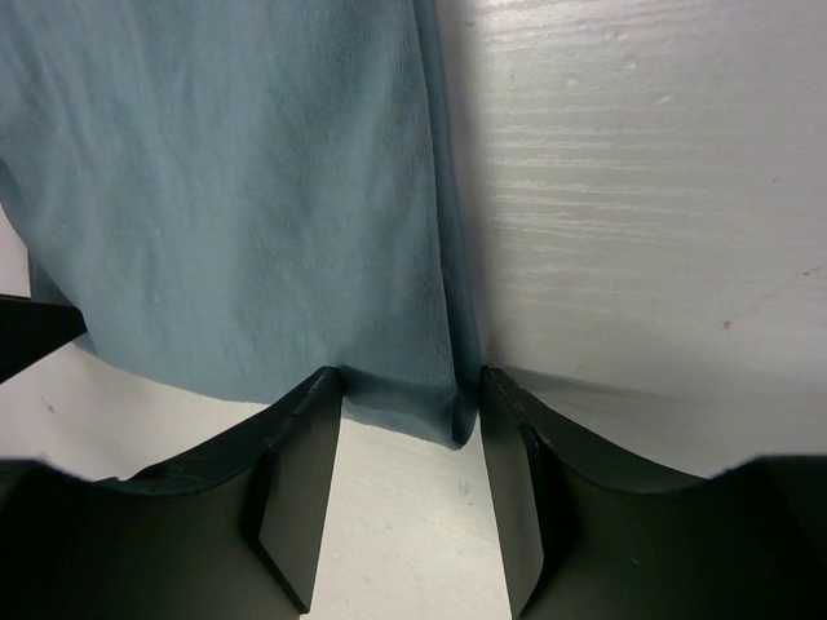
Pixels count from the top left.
Prompt: how far the t-shirt near (233,193) from gripper fingers
Options: 8.8 cm | 4.0 cm | 19.1 cm | 1.8 cm
Response: 8.8 cm

